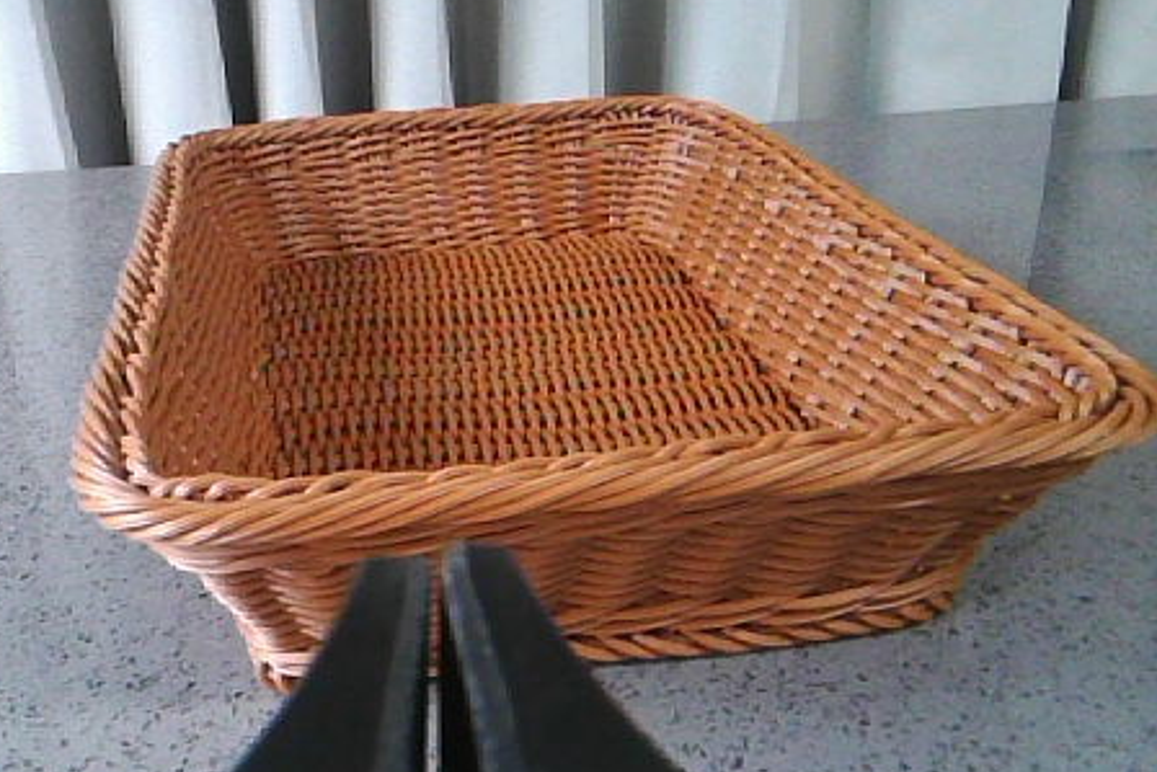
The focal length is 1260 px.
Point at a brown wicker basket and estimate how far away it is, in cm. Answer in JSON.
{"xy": [608, 339], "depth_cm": 46.1}
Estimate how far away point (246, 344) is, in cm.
44.4
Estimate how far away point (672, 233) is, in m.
0.537
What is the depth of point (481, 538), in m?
0.263
